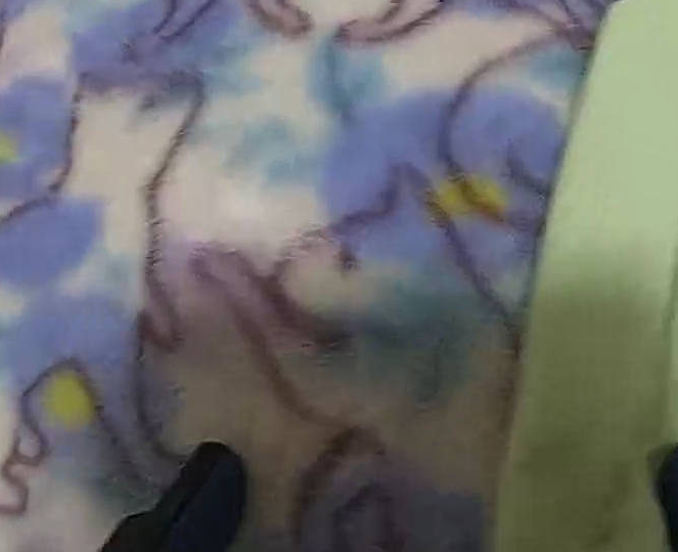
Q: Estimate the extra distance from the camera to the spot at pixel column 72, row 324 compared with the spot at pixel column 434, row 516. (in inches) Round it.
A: The spot at pixel column 72, row 324 sits 1 in further back.
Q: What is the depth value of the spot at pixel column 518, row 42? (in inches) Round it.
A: Depth: 5 in.
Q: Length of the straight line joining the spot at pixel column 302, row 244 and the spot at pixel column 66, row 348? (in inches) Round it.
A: ~2 in
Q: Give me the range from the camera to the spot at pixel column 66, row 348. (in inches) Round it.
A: I'd estimate 5 in.
